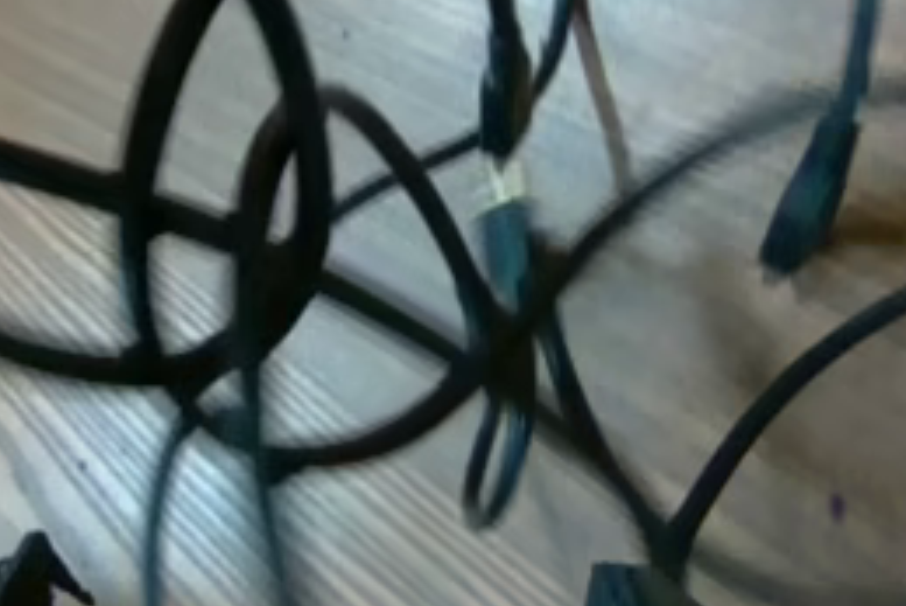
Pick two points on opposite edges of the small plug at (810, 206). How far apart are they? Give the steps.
Real size ≈ 4.4 cm
Endpoints: (777, 273), (853, 120)
Size in pixels = √((853 − 777)² + (273 − 120)²) = 171 px
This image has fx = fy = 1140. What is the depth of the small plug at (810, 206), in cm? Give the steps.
Distance = focal length × real size / size in pixels = 1140 × 4.4 / 171 = 29.3 cm
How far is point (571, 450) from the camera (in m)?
0.335
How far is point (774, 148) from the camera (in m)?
0.301
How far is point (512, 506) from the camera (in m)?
0.347
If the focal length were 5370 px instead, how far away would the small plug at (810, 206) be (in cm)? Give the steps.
Distance = focal length × real size / size in pixels = 5370 × 4.4 / 171 = 138.2 cm
